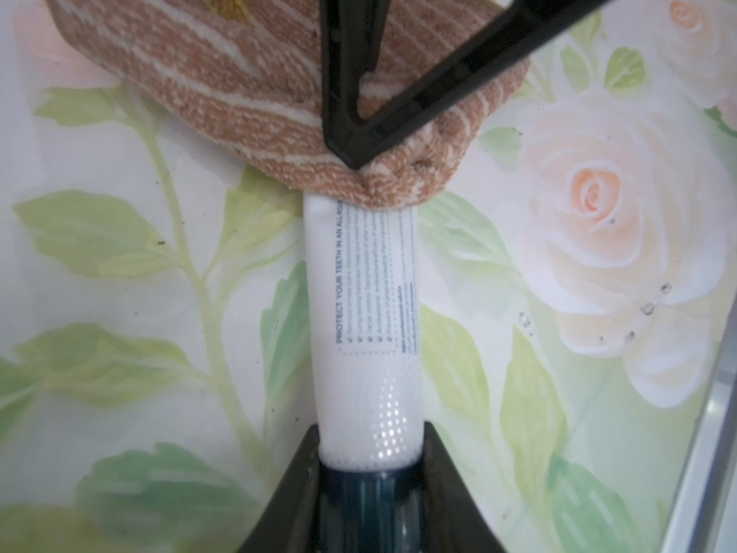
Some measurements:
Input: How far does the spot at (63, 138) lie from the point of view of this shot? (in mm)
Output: Around 107 mm.
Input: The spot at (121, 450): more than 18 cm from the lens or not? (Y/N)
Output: N
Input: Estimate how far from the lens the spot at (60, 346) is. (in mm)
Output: It's about 94 mm away.
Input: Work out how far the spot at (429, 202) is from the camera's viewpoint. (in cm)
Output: Roughly 12.5 cm.
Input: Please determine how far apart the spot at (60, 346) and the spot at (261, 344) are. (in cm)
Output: About 5.7 cm, straight-line.
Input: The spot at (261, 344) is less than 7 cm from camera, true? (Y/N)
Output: N
